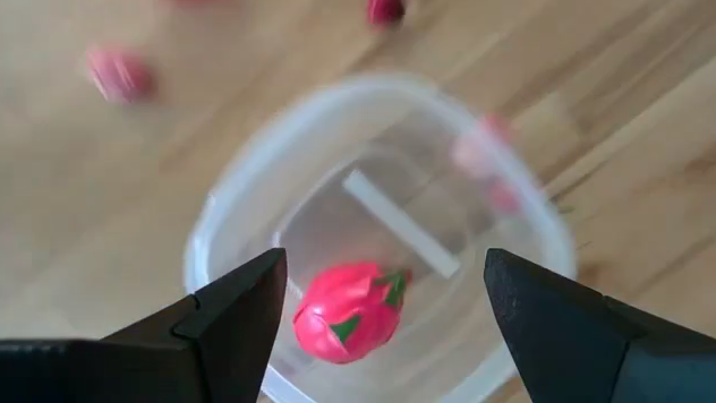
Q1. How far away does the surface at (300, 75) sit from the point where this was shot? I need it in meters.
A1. Maybe 0.224 m.

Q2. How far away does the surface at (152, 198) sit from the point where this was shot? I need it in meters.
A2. Maybe 0.228 m.

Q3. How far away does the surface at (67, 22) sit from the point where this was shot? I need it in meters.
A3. Maybe 0.219 m.

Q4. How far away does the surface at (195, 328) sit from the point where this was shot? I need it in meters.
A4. Maybe 0.060 m.

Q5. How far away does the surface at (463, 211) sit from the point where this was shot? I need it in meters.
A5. Maybe 0.230 m.

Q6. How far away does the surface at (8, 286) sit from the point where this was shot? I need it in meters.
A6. Maybe 0.232 m.

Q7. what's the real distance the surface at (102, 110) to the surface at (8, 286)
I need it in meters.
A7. Approximately 0.128 m.

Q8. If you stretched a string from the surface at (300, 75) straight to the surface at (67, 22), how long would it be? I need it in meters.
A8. My estimate is 0.142 m.

